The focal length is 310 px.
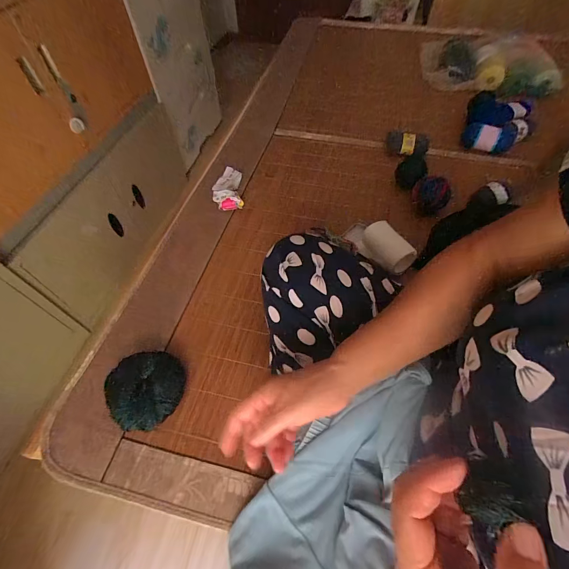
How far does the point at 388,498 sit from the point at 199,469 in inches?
9.78

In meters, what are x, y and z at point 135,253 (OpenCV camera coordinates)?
(-0.593, -0.125, 1.215)

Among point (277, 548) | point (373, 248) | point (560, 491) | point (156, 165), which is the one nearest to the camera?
point (560, 491)

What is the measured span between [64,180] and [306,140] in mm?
795

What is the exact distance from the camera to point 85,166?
3.301 feet

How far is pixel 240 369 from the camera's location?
1.635 feet

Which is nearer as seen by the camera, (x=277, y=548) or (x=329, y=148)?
(x=277, y=548)

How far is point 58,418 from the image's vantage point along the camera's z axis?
17.76 inches

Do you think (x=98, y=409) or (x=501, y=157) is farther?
(x=501, y=157)

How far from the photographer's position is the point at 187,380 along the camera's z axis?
0.486 metres

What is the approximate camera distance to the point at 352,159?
32.85 inches

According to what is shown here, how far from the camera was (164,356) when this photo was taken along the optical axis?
49.6cm

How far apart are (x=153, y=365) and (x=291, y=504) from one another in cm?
28.2

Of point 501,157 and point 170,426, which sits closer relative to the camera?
point 170,426

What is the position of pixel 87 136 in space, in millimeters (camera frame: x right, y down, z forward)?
(-615, -462, 954)

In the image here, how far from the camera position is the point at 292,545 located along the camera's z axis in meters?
0.338

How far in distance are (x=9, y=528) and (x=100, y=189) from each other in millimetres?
996

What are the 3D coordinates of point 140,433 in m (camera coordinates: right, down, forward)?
(-0.210, 0.217, 0.446)

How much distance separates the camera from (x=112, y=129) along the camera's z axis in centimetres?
102.5

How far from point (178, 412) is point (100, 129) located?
3.218 feet

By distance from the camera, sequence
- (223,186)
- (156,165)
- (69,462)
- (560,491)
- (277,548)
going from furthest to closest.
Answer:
(156,165)
(223,186)
(69,462)
(277,548)
(560,491)

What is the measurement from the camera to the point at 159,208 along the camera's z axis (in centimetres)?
125.7

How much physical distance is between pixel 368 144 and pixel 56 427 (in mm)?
883
